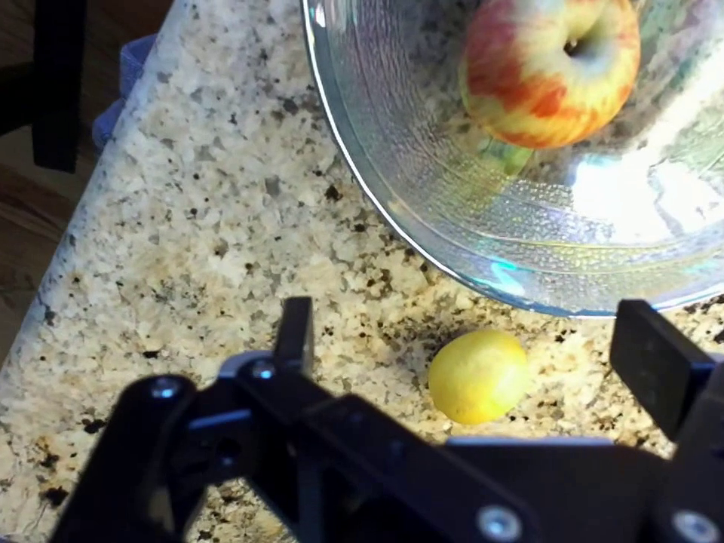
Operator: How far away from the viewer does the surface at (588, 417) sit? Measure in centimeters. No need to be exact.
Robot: 44 cm
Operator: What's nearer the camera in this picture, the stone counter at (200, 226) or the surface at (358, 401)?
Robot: The surface at (358, 401)
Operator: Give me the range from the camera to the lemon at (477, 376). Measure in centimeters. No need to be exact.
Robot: 35 cm
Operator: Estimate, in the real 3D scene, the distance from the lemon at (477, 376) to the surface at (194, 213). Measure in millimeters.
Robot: 203 mm
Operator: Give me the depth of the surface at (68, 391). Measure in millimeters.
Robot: 388 mm
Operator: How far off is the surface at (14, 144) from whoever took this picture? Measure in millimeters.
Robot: 1221 mm
